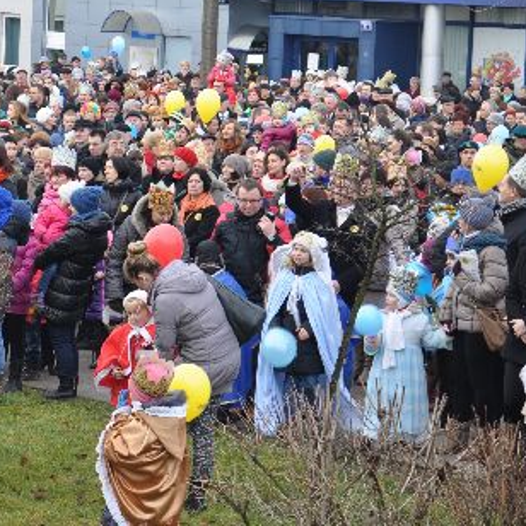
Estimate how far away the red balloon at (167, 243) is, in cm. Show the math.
Edges: (162, 223), (162, 267)
Real span ≈ 28.0 cm
Span in pixels = 267 - 223 = 44 px
Focal length ≈ 1880 px
Distance = focal length * real span / span in pixels = 1880 * 28.0 / 44 = 1196.4 cm
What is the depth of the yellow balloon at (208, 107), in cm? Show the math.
Edges: (208, 87), (208, 123)
Real span ≈ 40.4 cm
Span in pixels = 123 - 87 = 36 px
Distance = focal length * real span / span in pixels = 1880 * 40.4 / 36 = 2109.8 cm
